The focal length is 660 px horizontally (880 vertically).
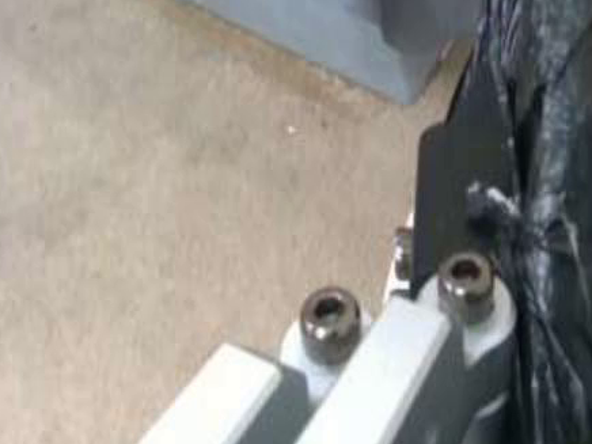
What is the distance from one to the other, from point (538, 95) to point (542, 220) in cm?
1.8

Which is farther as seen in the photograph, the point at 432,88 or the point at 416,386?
the point at 432,88

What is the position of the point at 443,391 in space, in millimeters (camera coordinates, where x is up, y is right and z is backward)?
(-16, 19, -85)

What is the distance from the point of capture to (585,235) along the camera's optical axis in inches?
3.74

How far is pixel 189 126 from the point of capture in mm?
654

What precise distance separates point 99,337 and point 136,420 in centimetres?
7.2

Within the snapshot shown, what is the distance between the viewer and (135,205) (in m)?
0.635

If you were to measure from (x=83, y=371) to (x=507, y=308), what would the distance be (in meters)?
0.524

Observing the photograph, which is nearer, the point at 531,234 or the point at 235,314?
the point at 531,234

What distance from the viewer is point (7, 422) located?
579 millimetres

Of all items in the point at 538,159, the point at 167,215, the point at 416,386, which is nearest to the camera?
the point at 416,386

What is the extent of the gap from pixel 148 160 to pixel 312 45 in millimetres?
172

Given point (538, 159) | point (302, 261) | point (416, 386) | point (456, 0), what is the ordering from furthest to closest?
point (302, 261)
point (456, 0)
point (538, 159)
point (416, 386)

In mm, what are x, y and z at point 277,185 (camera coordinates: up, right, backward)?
(24, -13, -591)

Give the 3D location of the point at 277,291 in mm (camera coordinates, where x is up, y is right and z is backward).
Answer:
(-40, -11, -547)

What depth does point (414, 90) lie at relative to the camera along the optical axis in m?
0.572

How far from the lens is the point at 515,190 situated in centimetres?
10.6

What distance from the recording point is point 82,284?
61.4 centimetres

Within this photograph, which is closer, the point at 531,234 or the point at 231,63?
the point at 531,234

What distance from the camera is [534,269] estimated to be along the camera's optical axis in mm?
96

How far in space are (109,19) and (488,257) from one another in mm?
716

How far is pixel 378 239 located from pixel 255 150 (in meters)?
0.142

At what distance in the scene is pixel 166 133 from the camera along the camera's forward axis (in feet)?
2.163
